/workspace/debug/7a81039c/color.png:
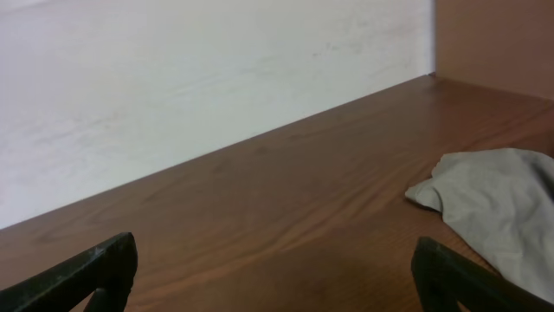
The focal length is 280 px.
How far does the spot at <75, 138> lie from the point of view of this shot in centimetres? Around 53.6 cm
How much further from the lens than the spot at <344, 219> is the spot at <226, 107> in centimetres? Around 24.2 cm
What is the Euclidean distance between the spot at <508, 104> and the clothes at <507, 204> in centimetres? Around 29.2 cm
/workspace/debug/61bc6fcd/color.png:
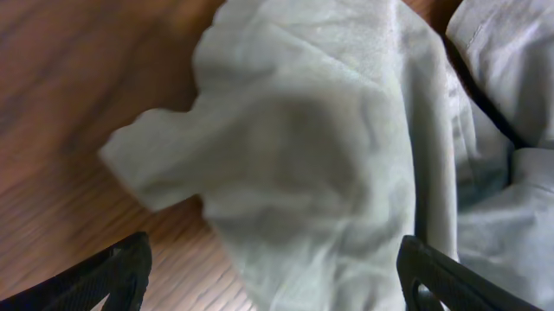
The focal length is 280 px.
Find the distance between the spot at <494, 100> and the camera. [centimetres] Around 15.4 cm
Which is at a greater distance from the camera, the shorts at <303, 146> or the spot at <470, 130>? The spot at <470, 130>
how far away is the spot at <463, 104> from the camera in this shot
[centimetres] Around 14.5 cm
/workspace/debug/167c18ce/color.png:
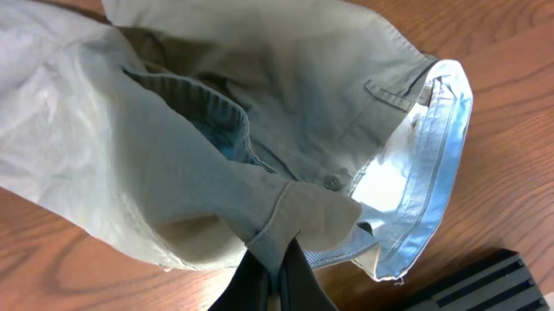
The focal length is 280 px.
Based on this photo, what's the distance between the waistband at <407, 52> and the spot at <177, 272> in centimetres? Around 33.2 cm
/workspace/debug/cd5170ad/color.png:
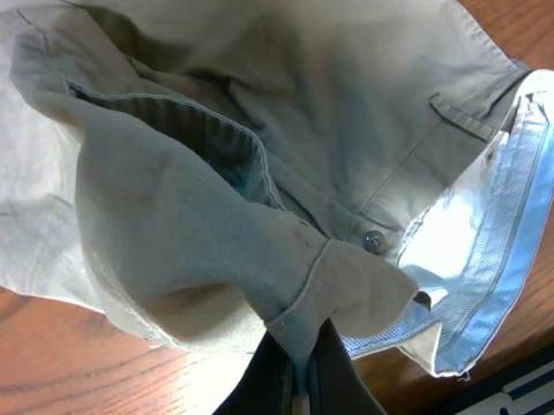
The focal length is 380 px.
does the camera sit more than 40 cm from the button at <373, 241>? No
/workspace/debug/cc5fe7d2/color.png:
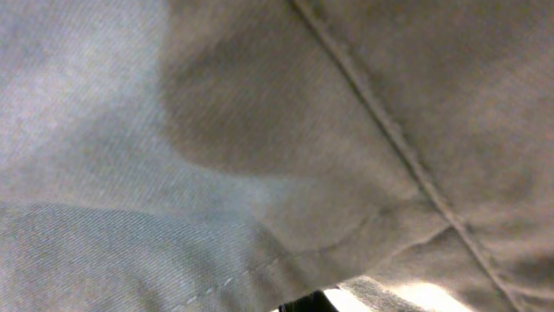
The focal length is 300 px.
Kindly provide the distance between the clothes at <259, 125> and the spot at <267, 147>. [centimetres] Around 0.6 cm
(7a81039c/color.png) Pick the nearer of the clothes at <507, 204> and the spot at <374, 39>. The clothes at <507, 204>
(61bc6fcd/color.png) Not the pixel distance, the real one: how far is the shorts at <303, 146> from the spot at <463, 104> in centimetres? Around 9.9 cm
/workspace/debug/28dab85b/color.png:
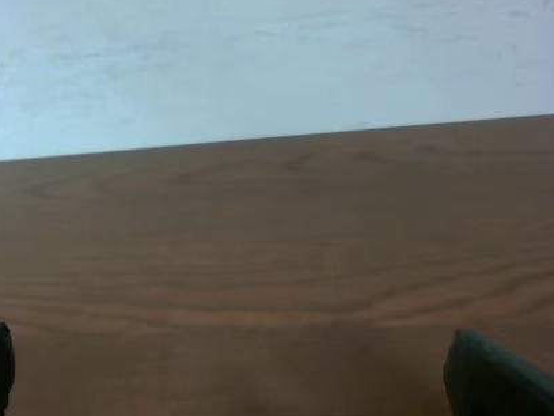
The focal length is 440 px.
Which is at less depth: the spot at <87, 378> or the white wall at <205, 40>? The spot at <87, 378>
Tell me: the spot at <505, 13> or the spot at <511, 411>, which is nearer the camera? The spot at <511, 411>
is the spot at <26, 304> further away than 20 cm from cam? Yes
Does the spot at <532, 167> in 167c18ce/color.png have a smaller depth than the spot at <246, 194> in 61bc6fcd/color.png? No
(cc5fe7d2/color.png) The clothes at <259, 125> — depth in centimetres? Around 6.8 cm
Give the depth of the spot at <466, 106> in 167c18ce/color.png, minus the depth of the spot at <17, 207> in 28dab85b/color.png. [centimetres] -21.6 cm
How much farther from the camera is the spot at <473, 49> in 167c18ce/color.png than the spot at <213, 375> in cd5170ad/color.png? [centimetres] 4.4 cm
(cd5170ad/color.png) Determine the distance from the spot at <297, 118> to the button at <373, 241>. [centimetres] Around 11.1 cm
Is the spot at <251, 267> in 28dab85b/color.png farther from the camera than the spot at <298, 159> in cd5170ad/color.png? Yes
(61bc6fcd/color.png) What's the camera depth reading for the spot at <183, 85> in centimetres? Around 12.4 cm
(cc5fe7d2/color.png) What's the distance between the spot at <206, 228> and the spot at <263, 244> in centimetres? Around 1.6 cm
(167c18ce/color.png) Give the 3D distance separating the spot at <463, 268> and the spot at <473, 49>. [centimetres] Around 25.0 cm
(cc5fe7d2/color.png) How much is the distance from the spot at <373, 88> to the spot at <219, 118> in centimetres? Around 3.6 cm
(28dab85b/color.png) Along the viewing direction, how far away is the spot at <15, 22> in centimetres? Around 53.3 cm
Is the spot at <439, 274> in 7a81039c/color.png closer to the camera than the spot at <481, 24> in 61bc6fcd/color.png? Yes
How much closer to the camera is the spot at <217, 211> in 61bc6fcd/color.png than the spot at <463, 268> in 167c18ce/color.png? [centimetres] 17.5 cm
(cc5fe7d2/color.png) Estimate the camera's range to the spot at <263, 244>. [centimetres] Around 7.9 cm
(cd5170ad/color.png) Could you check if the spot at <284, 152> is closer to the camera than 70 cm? Yes
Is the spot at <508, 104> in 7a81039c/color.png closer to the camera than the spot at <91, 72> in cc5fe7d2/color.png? No
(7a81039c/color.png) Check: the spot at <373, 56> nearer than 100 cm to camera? Yes
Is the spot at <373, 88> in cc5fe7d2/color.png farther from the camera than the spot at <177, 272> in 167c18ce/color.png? No
